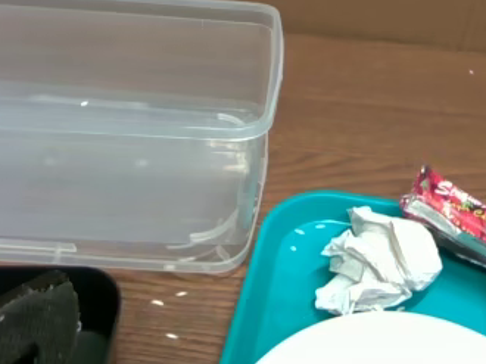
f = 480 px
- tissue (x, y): (379,261)
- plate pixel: (379,357)
